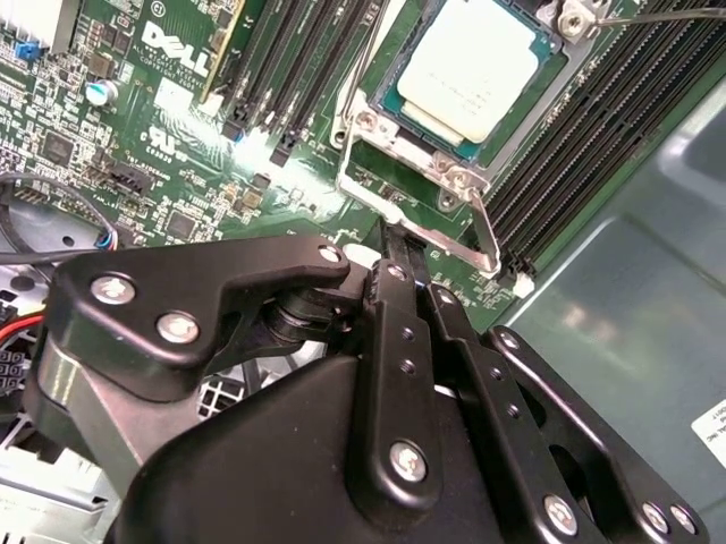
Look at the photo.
Point (x=187, y=432) and point (x=636, y=359): which one is nearer to the camera?
point (x=187, y=432)
How far back from the lens is point (x=200, y=280)?
80 mm
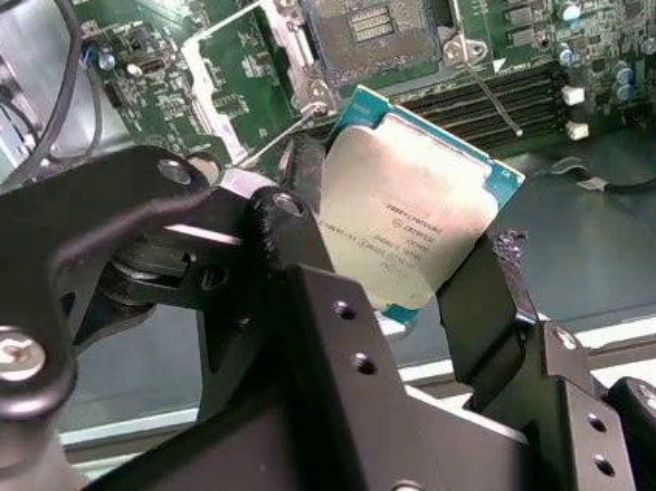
Point (x=124, y=453) and point (x=652, y=487): which one is nearer to the camera?
point (x=652, y=487)
How far back from the lens is point (x=115, y=87)?
323 mm
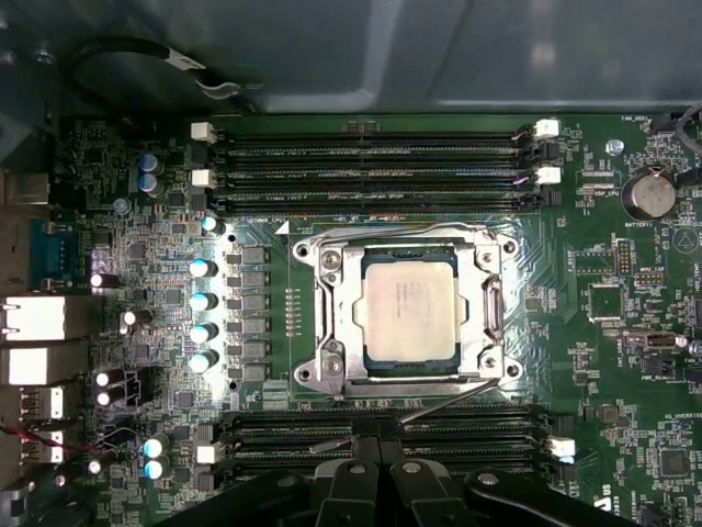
Point (x=90, y=82) and point (x=97, y=139): which one is nearer to the camera?
point (x=90, y=82)
How far back from the lens is point (x=357, y=359)?
189 mm
